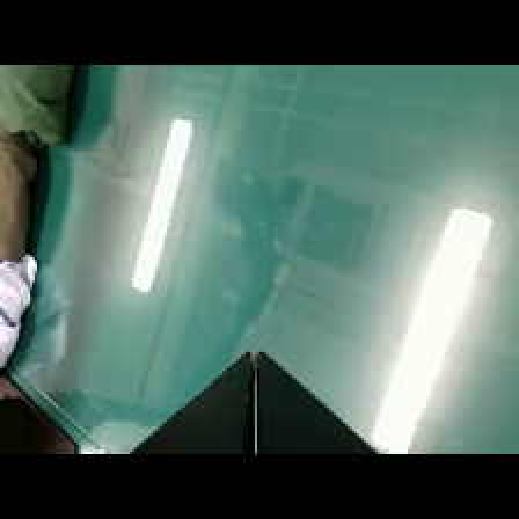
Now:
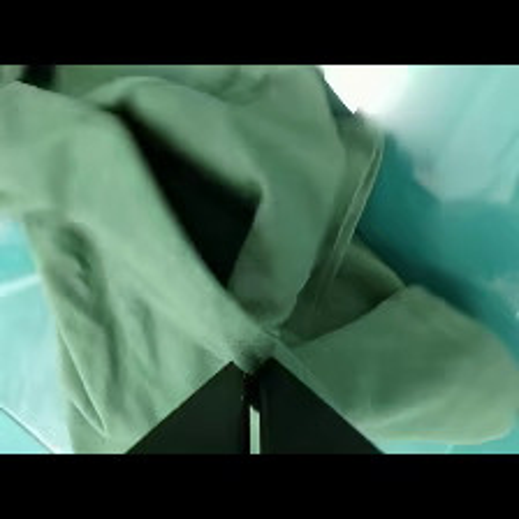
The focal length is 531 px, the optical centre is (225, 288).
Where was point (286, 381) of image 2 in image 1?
on the gripper
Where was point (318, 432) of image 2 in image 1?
on the gripper
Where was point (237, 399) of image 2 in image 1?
on the gripper
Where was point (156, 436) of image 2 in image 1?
on the gripper
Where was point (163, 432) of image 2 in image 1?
on the gripper
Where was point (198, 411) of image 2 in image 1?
on the gripper
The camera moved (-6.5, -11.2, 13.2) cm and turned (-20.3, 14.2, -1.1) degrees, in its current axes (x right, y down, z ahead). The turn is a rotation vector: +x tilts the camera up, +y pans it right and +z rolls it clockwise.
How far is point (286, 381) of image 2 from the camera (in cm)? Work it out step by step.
Match in image 1: it moves with the camera, so can't triangulate
Estimated depth ≈ 14.0 cm
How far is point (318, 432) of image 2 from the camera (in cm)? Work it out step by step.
Match in image 1: it moves with the camera, so can't triangulate
Estimated depth ≈ 11.1 cm
